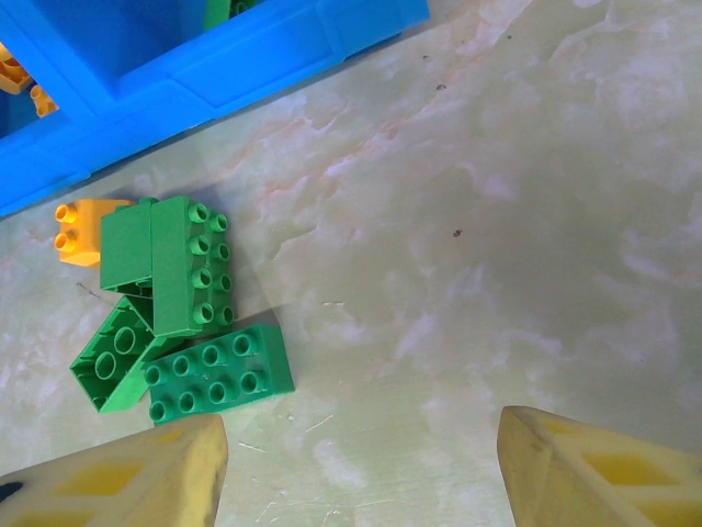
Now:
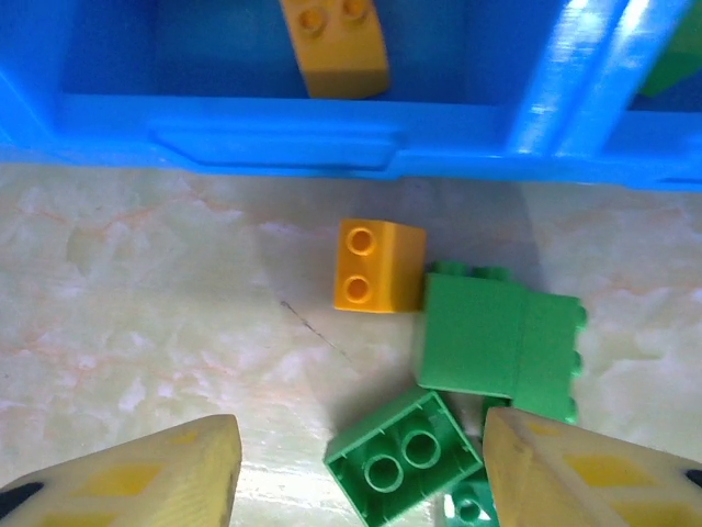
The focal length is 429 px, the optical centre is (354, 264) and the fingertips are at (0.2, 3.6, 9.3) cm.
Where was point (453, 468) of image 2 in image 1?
[142, 346]
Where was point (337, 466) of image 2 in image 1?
[78, 368]
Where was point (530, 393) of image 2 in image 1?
[161, 269]
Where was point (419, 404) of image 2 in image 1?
[118, 308]
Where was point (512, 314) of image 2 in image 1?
[144, 223]
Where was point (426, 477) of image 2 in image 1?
[129, 359]
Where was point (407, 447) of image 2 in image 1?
[117, 342]
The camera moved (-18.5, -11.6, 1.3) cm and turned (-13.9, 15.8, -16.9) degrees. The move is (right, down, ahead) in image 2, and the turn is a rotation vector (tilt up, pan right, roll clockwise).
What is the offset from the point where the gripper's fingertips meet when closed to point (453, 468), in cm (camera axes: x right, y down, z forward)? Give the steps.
In image 1: (142, 346)
Lens distortion: small
With the camera's turn undone = (142, 346) rotated by (13.9, -15.8, 16.9) degrees = (-35, 149)
Shift in x = -35 − 453 = -488 px
Pixels from centre = -35 − 354 = -389 px
Depth = (focal length × move right − pixels from centre × move ahead) ÷ shift = (429 × (-18.5) − (-389) × 1.3) ÷ (-488) = (-7936.5 − (-505.7)) ÷ (-488) = -7430.8 ÷ (-488) = 15.2 cm
Right of the camera = (x − centre x) × depth ÷ focal length = (453 − 354) × 15.2 ÷ 429 = 3.5 cm
Down from the camera = (y − centre y) × depth ÷ focal length = (468 − 264) × 15.2 ÷ 429 = 7.2 cm
From the fingertips = (right, down, depth) − fingertips = (3.5, 7.2, 15.2) − (0.2, 3.6, 9.3) = (3.3, 3.6, 5.9) cm
Would the fingertips close on that exact spot? no
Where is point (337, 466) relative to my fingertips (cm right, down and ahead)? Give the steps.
In image 1: (78, 368)
Lens distortion: small
With the camera's turn undone = (78, 368) rotated by (13.9, -15.8, 16.9) degrees = (-136, 149)
Shift in x = -136 − 337 = -473 px
Pixels from centre = -136 − 354 = -490 px
Depth = (focal length × move right − pixels from centre × move ahead) ÷ shift = (429 × (-18.5) − (-490) × 1.3) ÷ (-473) = (-7936.5 − (-637)) ÷ (-473) = -7299.5 ÷ (-473) = 15.4 cm
Right of the camera = (x − centre x) × depth ÷ focal length = (337 − 354) × 15.4 ÷ 429 = -0.6 cm
Down from the camera = (y − centre y) × depth ÷ focal length = (466 − 264) × 15.4 ÷ 429 = 7.3 cm
From the fingertips = (right, down, depth) − fingertips = (-0.6, 7.3, 15.4) − (0.2, 3.6, 9.3) = (-0.8, 3.7, 6.1) cm
Would the fingertips close on that exact spot? no
